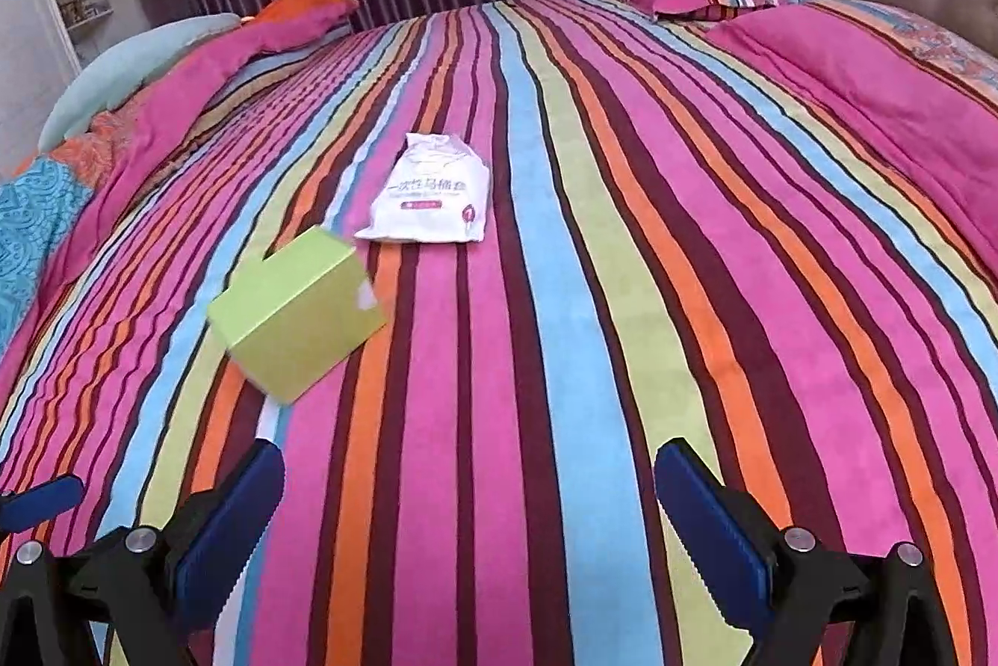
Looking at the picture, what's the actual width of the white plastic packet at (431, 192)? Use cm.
About 7 centimeters.
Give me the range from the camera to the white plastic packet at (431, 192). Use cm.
About 29 centimeters.
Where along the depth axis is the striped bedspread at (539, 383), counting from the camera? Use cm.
About 21 centimeters.
